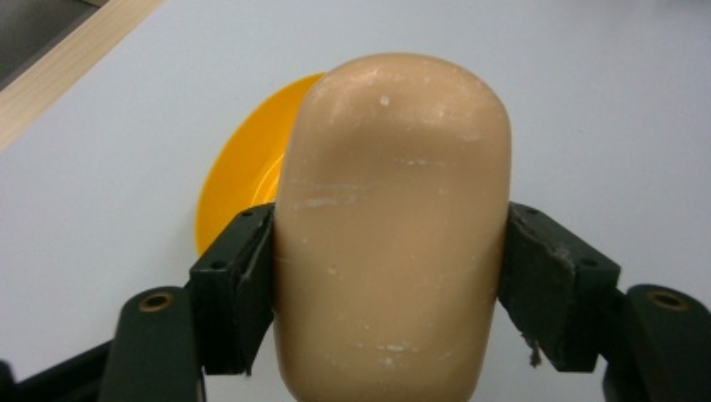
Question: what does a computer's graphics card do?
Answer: it handles the work of drawing images and video for the screen.

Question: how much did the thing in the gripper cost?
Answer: can't tell from a photo

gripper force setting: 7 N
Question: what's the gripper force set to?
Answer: it's set to 7 N.

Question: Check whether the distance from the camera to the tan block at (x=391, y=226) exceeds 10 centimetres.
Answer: no

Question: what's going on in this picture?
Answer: a black two-fingered gripper is holding a smooth tan object with rounded corners above a white surface, with a round yellow dish partly hidden behind it.

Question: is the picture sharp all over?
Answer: no, it's a bit soft and grainy in places.

